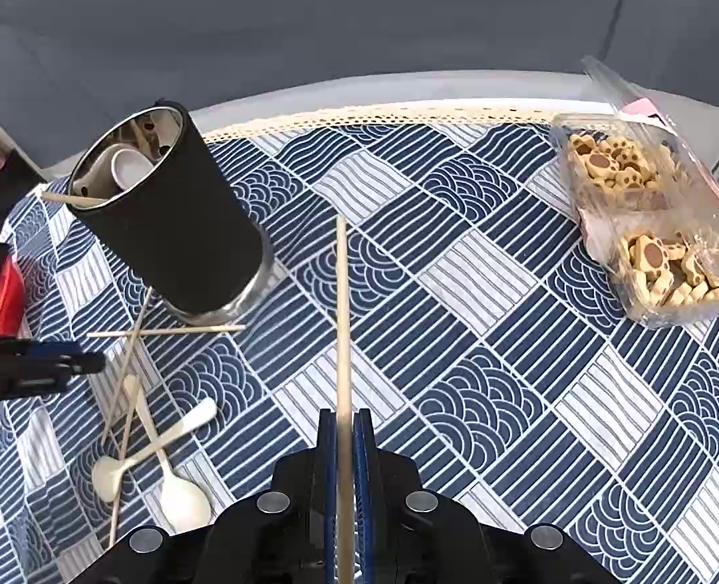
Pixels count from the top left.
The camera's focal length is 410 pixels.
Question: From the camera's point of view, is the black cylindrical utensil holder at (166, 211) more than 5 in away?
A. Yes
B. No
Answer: A. Yes

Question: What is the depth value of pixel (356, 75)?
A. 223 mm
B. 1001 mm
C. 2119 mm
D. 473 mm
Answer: D. 473 mm

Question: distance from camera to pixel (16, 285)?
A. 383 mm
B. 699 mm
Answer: A. 383 mm

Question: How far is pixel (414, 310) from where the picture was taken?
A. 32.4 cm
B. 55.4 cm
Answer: A. 32.4 cm

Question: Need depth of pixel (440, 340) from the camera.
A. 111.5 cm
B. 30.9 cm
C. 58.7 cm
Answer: B. 30.9 cm

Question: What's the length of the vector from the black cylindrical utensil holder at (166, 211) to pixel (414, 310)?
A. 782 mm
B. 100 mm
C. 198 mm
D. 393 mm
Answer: C. 198 mm

